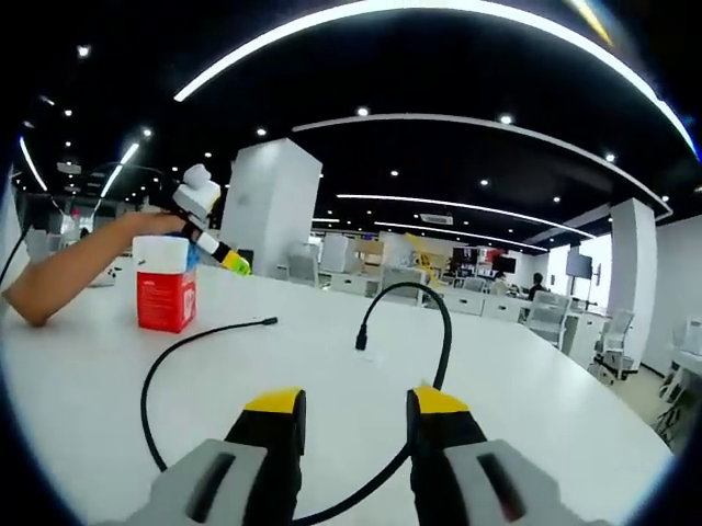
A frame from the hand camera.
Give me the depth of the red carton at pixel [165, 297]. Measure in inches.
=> 10.6
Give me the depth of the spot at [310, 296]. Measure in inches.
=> 31.7
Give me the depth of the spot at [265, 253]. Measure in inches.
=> 113.1
